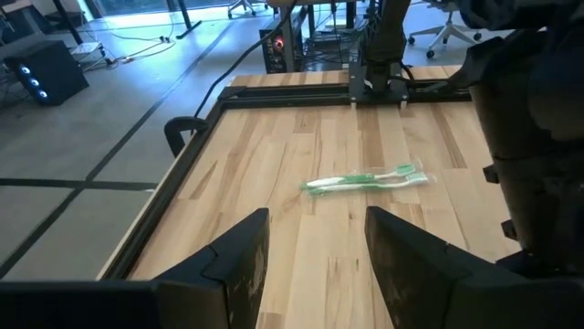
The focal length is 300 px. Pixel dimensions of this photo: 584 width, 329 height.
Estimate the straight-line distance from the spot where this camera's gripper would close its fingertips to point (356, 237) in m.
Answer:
0.318

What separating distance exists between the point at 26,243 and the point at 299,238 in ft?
6.416

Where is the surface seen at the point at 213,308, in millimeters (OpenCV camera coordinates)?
(-14, 24, 51)

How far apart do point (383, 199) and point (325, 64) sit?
225.8cm

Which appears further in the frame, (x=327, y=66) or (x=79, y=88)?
(x=79, y=88)

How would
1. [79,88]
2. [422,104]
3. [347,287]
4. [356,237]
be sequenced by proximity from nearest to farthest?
[347,287] → [356,237] → [422,104] → [79,88]

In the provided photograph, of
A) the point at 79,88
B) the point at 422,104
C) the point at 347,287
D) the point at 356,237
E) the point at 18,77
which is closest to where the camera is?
the point at 347,287

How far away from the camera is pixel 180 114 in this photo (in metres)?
2.562

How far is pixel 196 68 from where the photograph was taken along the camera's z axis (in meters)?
3.328

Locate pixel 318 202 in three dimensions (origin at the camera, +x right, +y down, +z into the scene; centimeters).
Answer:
(3.8, 5.5, 46.5)

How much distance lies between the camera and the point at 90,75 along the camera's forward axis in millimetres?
3577

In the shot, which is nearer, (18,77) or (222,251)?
(222,251)

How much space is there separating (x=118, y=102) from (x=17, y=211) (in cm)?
140.8

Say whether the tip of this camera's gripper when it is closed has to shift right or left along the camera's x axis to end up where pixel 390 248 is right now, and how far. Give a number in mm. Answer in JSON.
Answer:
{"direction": "right", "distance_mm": 18}

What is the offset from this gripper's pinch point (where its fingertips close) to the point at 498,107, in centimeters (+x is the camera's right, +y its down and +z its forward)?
(10.3, -5.2, 5.2)

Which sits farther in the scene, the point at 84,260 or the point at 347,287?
the point at 84,260

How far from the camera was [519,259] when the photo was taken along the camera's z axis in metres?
0.180

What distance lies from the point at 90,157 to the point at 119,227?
90.3 cm

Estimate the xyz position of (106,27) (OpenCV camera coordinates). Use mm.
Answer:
(-3052, -2266, 4752)

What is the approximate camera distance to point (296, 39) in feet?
7.085

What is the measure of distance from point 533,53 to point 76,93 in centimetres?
404.8

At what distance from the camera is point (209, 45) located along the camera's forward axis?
3.893 meters

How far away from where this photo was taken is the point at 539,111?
12.8 cm

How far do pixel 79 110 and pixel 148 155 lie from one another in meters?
1.375

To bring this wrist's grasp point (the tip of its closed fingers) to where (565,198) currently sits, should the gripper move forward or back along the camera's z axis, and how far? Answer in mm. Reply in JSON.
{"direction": "forward", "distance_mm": 42}

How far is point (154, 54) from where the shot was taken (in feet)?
12.767

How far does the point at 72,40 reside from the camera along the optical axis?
159.11 inches
